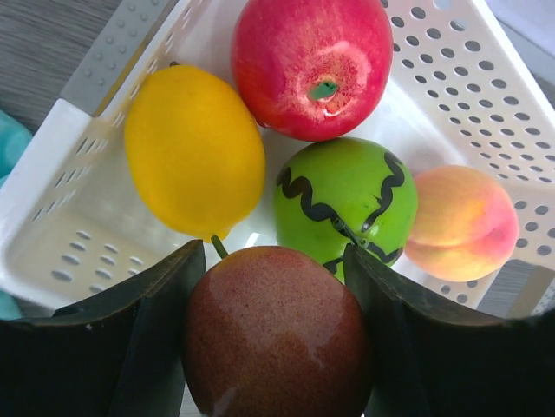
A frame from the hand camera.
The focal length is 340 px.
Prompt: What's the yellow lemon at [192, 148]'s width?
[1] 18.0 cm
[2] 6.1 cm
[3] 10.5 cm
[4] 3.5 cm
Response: [2] 6.1 cm

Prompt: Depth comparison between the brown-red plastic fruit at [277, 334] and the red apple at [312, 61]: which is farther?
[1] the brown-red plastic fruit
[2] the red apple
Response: [2] the red apple

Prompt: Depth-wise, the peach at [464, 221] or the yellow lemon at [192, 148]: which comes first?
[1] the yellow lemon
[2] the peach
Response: [1] the yellow lemon

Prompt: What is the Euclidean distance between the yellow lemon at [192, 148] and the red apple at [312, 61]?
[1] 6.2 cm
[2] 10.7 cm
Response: [1] 6.2 cm

